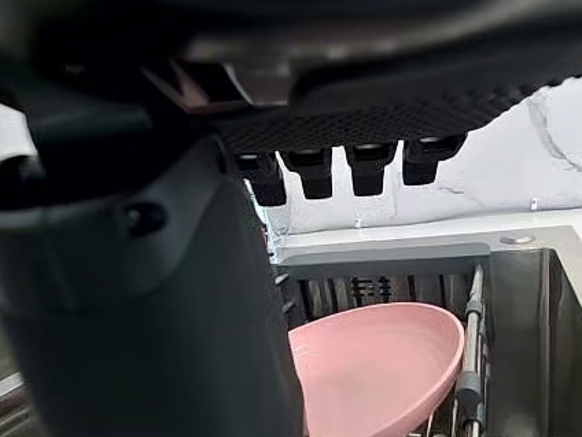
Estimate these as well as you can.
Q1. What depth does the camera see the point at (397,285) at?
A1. About 36.6 centimetres.

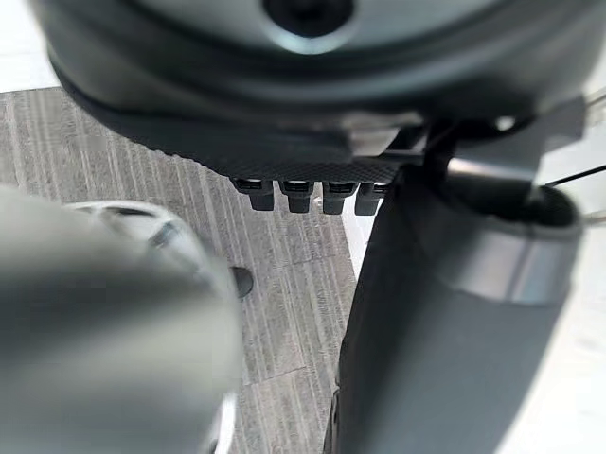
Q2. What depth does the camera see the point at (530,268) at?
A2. About 3.9 centimetres.

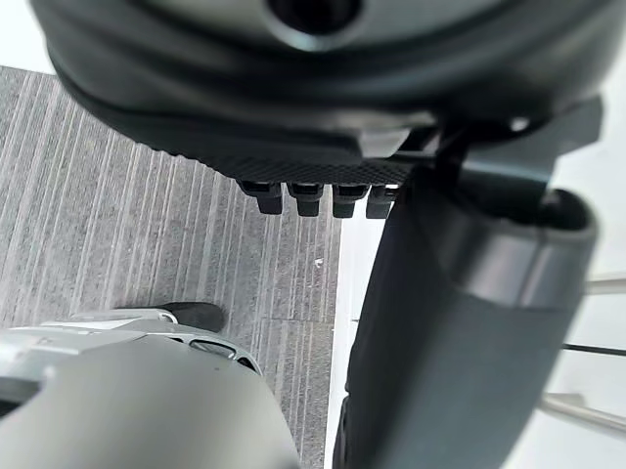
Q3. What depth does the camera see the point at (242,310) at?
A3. About 56.5 centimetres.

